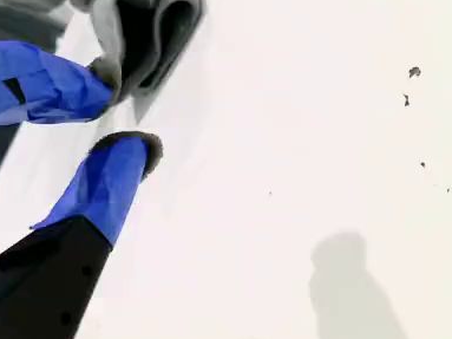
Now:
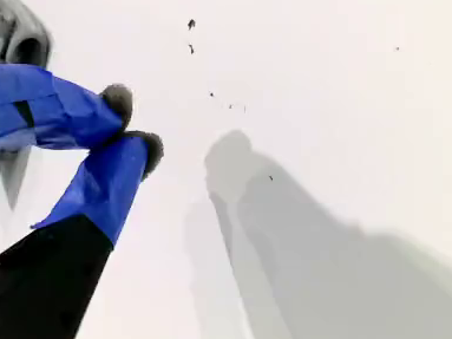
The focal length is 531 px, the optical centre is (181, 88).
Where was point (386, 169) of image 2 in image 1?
out of view
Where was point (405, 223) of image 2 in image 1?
out of view
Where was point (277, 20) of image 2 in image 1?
out of view
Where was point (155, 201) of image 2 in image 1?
[310, 244]
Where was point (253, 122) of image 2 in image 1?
out of view
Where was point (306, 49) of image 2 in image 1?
out of view
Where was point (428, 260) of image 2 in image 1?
out of view
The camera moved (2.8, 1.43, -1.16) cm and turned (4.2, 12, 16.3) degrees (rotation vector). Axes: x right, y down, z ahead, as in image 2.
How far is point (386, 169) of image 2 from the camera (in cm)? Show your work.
Same point in image 1: out of view, so can't triangulate
Estimated depth ≈ 11.2 cm
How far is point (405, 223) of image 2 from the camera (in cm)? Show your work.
Same point in image 1: out of view, so can't triangulate
Estimated depth ≈ 10.8 cm
